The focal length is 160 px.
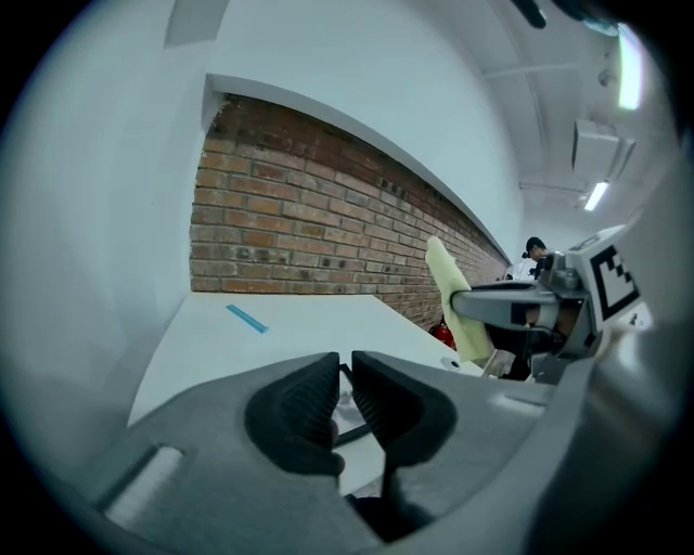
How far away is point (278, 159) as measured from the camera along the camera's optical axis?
46.9 centimetres

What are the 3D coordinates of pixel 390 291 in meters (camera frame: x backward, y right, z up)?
(-0.953, 0.272, -0.101)

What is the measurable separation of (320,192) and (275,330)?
502 mm

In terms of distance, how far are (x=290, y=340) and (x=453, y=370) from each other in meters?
0.460

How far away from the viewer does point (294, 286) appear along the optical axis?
25.34 inches

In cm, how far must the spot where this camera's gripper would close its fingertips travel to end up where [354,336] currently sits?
38.2

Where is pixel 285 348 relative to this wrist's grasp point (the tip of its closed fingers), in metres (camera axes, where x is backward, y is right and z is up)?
(-0.246, -0.149, -0.123)

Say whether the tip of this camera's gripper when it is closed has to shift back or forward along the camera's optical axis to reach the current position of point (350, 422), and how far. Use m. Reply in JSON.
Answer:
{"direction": "forward", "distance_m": 0.102}

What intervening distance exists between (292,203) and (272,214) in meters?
0.080

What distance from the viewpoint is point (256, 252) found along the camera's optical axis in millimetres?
533

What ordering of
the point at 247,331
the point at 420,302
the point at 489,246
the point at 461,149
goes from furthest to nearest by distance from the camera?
the point at 489,246 > the point at 420,302 > the point at 461,149 > the point at 247,331

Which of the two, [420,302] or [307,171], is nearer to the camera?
[307,171]

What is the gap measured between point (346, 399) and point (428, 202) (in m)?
1.072

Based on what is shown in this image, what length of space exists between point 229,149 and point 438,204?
1157 millimetres

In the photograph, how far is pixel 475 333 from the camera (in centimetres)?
14.6

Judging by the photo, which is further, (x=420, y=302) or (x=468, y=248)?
(x=468, y=248)

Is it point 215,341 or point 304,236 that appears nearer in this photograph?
point 215,341

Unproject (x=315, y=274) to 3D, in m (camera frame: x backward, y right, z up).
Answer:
(-0.674, -0.126, -0.003)

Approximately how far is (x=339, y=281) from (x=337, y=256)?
119 mm

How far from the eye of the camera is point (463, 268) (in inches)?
58.49

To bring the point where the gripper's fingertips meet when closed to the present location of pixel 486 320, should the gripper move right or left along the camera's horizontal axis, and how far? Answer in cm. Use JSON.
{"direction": "right", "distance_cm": 12.6}

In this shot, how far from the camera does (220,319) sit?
0.379 metres

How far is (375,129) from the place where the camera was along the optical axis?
0.446 metres

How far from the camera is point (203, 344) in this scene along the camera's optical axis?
11.02 inches

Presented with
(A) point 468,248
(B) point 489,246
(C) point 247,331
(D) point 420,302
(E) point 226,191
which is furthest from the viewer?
(B) point 489,246

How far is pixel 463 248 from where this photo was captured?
1357 millimetres

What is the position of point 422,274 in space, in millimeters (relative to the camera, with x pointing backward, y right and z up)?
(-1077, 536, -4)
